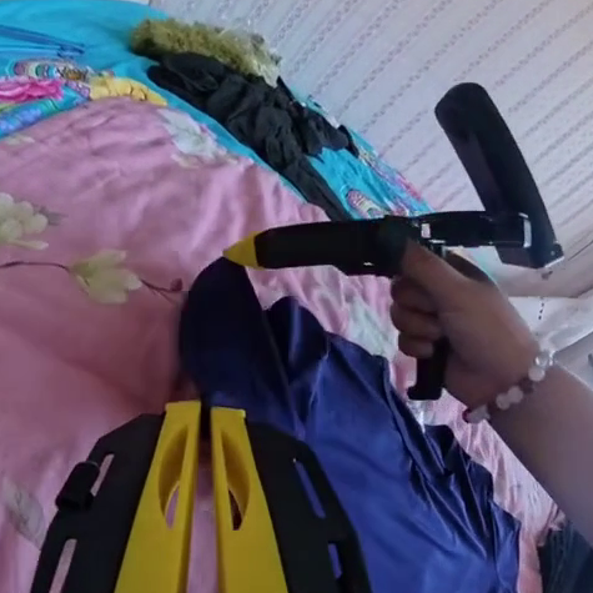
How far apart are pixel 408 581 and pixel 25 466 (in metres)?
0.362

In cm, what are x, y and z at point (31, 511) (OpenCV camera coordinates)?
(-13.6, 10.5, 12.1)

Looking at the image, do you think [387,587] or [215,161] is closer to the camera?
[387,587]

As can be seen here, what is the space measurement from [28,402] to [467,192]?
2.154m

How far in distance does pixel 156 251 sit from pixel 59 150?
18.2 cm

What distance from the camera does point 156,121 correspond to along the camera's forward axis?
46.9 centimetres

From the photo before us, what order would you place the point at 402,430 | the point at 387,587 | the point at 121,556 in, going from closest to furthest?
the point at 121,556
the point at 387,587
the point at 402,430

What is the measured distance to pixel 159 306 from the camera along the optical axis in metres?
0.268

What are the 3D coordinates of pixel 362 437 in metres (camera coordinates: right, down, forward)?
(0.073, 0.141, 0.344)

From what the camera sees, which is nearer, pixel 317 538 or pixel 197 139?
pixel 317 538

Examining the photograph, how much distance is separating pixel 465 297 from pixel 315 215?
1.459ft

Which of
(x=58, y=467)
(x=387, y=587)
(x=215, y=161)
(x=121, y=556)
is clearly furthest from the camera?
(x=215, y=161)

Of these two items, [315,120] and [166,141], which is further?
[315,120]

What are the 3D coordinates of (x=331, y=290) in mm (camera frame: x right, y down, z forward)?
(46, -9, 471)

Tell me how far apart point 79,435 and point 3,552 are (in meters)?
0.083

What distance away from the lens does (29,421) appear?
15.3cm

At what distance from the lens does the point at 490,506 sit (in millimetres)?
478

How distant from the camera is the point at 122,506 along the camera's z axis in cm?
6.3

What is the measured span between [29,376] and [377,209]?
95.9 cm

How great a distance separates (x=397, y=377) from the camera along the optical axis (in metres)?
0.483

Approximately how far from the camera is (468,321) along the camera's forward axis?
0.200 meters

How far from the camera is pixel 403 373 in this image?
498 mm

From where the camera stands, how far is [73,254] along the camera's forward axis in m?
0.249
